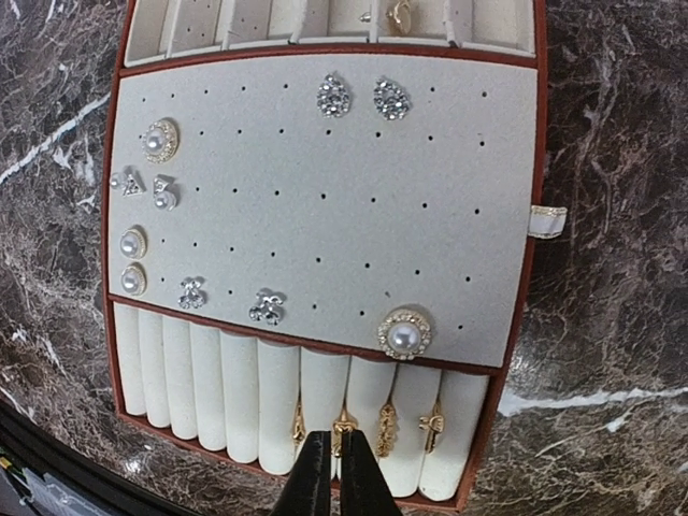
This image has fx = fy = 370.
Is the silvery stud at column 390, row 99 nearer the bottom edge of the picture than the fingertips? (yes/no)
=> no
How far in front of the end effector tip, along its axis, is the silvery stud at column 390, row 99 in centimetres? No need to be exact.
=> 4 centimeters
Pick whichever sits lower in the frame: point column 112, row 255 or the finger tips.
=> the finger tips
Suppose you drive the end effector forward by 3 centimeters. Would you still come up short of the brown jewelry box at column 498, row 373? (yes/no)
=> no
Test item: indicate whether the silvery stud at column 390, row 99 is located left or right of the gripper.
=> right
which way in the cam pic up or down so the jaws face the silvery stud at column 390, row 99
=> up
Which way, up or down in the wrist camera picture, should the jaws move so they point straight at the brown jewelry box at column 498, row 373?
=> up
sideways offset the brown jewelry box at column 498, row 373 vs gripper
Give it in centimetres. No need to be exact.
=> 5 centimeters to the right
